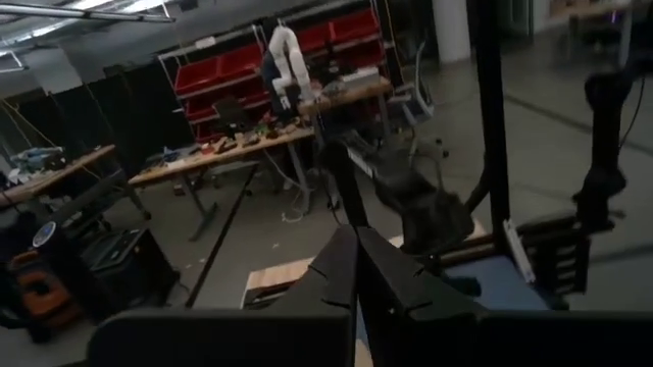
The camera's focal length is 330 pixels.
spatial distance point (46, 54) to point (231, 269) (m) = 4.6
spatial distance point (252, 148) to point (290, 252) (m) = 0.9
point (46, 54) depth value (m) = 4.7
camera range to point (425, 106) (m) = 3.3
Euclidean point (187, 251)–point (425, 106) (m) = 2.7
point (187, 251) rearward offset from point (231, 269) (m) = 0.4
point (215, 284) range from camera (m) = 2.5
